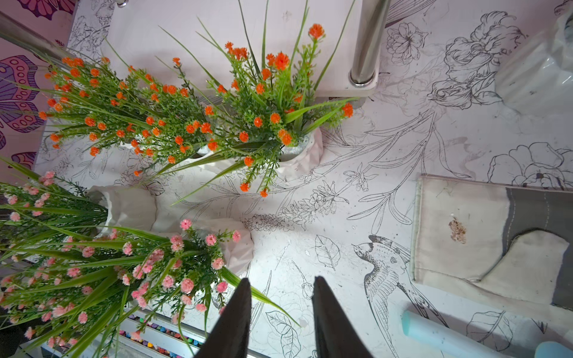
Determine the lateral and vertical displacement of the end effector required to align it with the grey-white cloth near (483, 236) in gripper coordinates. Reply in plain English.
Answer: Shift 9.6 in to the right and 3.2 in down.
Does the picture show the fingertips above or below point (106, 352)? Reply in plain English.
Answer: In the picture, the fingertips are above point (106, 352).
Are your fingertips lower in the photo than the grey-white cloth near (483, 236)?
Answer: Yes.
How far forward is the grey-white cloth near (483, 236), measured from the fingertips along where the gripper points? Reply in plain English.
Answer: 5.0 in in the pointing direction.
